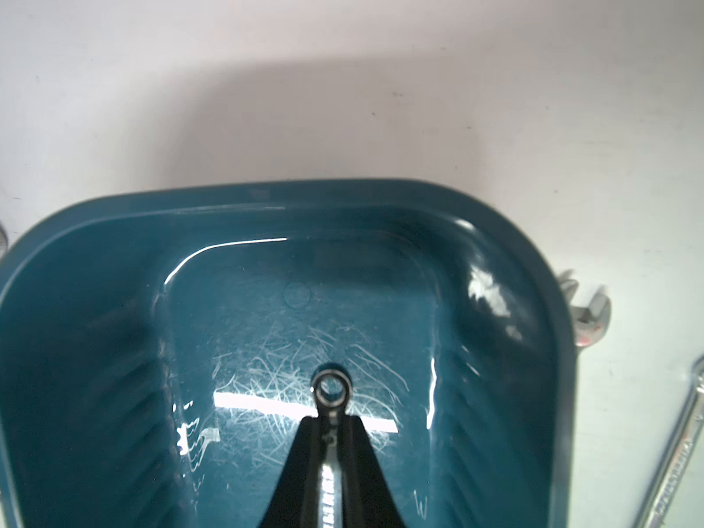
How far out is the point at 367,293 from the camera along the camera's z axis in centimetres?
14.1

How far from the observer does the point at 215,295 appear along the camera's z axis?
13.6 centimetres

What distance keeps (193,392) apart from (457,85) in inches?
7.21

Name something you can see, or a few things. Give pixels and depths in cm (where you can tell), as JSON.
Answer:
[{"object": "scratched box floor", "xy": [251, 329], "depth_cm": 14.0}, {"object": "small silver wrench", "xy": [332, 390]}]

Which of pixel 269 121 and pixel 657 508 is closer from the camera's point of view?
pixel 269 121

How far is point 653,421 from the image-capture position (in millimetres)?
163

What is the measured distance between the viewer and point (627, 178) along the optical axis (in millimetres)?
142

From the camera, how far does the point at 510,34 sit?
0.130 meters

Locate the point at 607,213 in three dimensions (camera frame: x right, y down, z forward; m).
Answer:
(0.113, -0.021, 0.143)

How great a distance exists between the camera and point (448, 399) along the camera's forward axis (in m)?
0.148

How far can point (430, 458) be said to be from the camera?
0.159 meters

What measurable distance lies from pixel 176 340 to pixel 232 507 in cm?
9.4

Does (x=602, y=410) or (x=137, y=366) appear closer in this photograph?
(x=137, y=366)

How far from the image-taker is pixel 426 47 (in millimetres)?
128

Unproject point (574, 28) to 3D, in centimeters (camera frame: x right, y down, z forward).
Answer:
(9.1, -9.1, 13.1)

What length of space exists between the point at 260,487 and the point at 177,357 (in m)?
0.080

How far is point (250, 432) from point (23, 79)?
187mm
